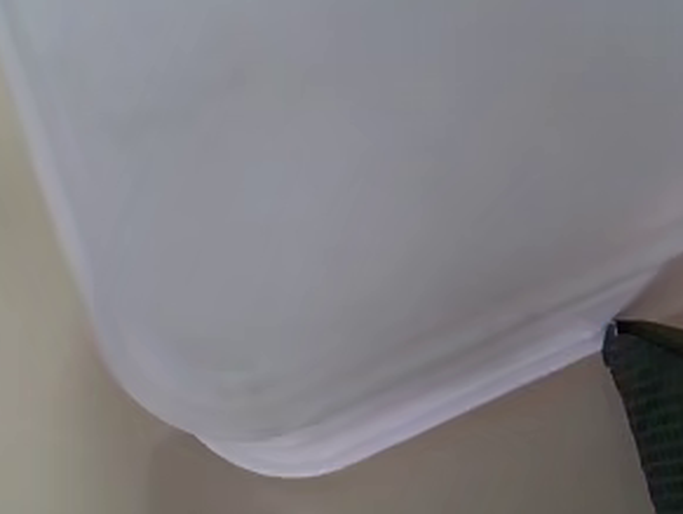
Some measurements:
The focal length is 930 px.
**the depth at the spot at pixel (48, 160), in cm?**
Around 9.8 centimeters.

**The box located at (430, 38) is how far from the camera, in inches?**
About 4.0 inches from the camera.

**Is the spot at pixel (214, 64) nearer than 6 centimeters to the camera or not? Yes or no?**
no

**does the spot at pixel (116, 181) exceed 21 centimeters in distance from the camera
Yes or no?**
no

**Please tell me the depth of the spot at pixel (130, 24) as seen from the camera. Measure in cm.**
Somewhere near 10.5 centimeters.

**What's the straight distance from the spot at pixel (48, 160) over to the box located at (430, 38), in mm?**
Just about 43 millimeters.

